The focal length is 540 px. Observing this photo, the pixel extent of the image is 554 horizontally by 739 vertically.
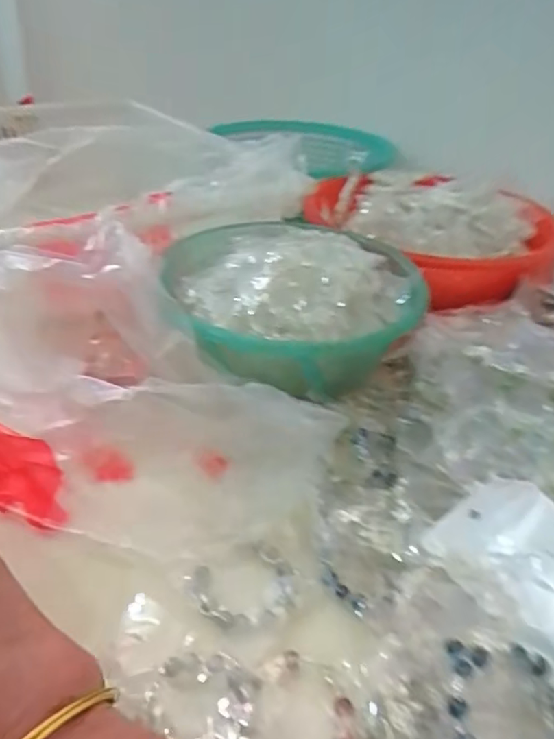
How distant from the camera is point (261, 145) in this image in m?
0.58

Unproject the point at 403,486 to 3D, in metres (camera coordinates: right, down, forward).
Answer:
(0.088, 0.082, 0.379)

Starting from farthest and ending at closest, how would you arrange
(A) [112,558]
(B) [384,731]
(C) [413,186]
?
(C) [413,186] → (A) [112,558] → (B) [384,731]

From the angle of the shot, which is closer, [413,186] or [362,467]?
[362,467]

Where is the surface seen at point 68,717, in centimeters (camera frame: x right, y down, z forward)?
(-8.6, 14.4, 22.4)

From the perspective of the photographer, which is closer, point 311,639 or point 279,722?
point 279,722

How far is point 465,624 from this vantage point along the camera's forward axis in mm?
287

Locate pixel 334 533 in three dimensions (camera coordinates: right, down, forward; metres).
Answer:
(0.037, 0.106, 0.351)

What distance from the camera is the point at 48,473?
1.264ft

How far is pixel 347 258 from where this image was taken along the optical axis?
45.2 centimetres

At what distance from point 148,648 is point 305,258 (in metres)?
0.29

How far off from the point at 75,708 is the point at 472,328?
1.407 feet

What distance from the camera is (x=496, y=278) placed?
0.56m

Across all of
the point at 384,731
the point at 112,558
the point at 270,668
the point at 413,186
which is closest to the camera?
the point at 384,731

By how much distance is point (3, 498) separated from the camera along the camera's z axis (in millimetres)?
373

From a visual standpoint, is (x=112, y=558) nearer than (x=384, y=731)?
No

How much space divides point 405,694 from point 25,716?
17.8 cm

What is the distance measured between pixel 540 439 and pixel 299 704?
23.8 centimetres

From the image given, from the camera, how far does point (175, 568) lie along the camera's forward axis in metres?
0.34

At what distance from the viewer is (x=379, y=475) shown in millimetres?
399

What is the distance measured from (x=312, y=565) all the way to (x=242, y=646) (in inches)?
2.65

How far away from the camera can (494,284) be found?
0.57 m

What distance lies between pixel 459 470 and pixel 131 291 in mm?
262
